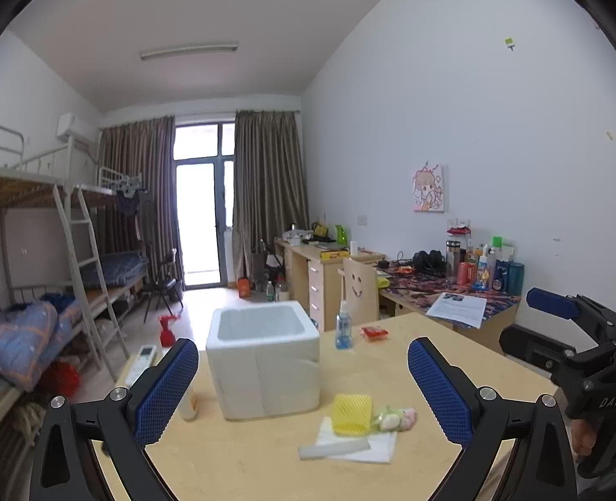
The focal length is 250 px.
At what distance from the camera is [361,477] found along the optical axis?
0.24 m

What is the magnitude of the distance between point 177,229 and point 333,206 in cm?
232.3

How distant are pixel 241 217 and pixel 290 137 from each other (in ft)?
4.86

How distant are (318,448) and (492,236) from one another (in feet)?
4.20

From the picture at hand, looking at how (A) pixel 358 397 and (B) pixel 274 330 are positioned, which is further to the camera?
(B) pixel 274 330

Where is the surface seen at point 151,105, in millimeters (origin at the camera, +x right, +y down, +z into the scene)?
(-2474, -2378, 3004)

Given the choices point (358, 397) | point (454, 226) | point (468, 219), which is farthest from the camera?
point (454, 226)

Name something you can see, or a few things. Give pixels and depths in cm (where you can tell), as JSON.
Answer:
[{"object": "wooden table", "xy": [259, 473], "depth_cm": 25.2}, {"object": "white foam box", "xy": [264, 366], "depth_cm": 35.9}, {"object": "yellow foam net sleeve", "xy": [351, 414]}, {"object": "white foam strip", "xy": [333, 449], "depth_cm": 29.5}, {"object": "white tissue", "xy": [377, 447], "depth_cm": 29.3}, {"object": "red packet", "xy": [374, 333], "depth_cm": 65.7}]

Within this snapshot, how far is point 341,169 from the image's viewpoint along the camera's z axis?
271.0 cm

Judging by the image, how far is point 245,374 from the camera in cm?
35.2

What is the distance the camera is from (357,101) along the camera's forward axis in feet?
7.22

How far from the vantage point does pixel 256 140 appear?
3.60 metres

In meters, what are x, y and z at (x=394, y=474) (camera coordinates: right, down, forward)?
(0.126, 0.312, 0.238)

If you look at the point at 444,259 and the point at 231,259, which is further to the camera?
the point at 231,259

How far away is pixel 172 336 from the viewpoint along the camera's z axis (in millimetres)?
358

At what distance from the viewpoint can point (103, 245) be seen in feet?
9.85

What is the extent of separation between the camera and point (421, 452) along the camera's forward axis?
0.27 m

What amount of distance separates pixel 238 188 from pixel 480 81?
3.33m
